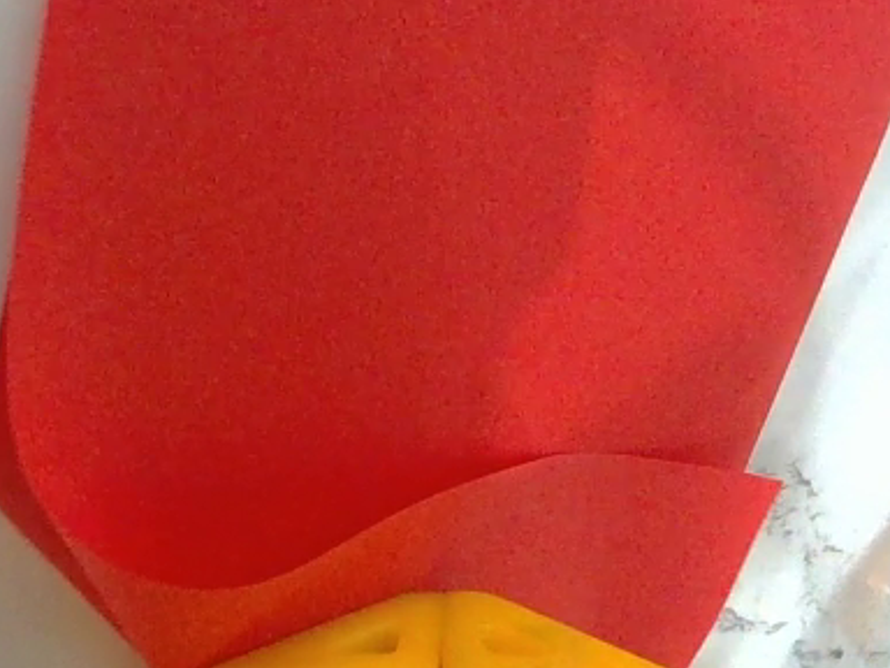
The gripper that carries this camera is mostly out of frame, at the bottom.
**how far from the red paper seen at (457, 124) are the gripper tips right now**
5.4 centimeters

